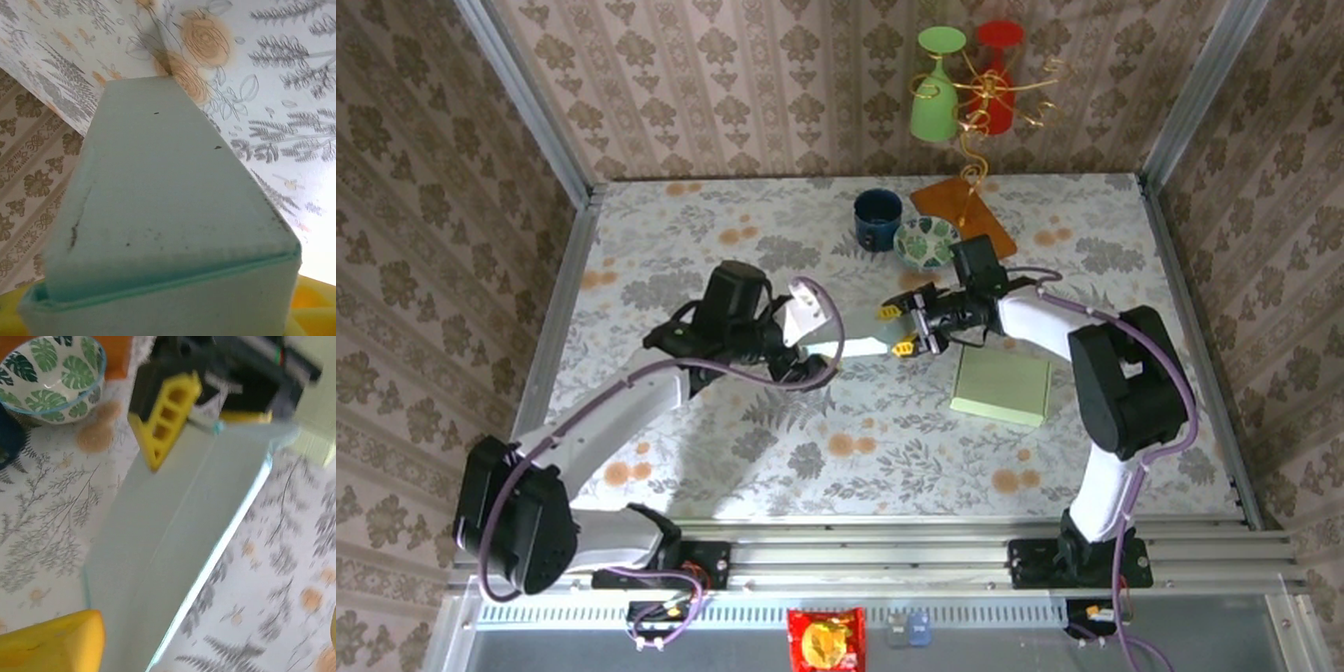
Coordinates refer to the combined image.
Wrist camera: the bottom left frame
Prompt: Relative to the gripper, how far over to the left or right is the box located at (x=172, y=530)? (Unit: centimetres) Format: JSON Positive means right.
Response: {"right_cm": -2.2}

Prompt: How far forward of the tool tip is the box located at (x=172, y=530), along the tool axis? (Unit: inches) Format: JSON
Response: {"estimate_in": 2.5}

